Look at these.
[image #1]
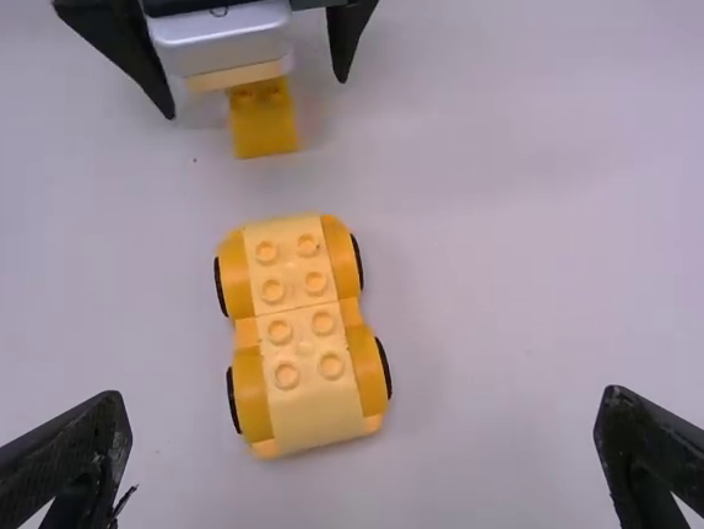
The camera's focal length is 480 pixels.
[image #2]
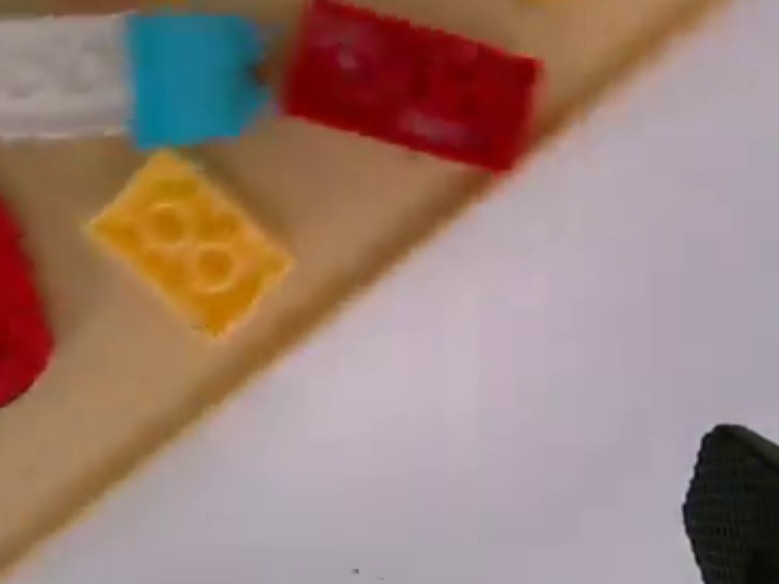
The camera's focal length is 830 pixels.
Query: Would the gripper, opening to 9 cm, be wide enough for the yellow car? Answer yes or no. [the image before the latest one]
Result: Yes.
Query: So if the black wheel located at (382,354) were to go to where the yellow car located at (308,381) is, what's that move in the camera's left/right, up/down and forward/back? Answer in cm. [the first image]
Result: 2.7 cm to the left, 0.5 cm down, 1.8 cm back.
